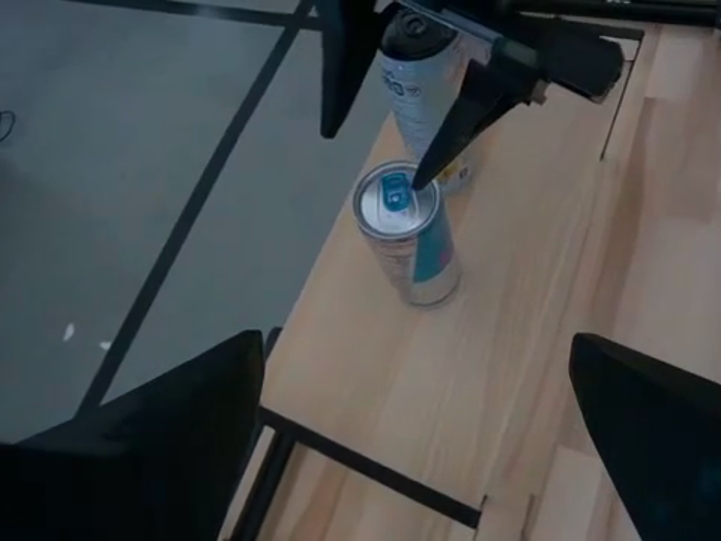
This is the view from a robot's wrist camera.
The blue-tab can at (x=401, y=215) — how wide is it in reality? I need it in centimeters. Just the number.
5
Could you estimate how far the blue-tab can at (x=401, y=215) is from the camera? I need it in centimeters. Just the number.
28
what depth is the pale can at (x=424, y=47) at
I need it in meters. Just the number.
0.29
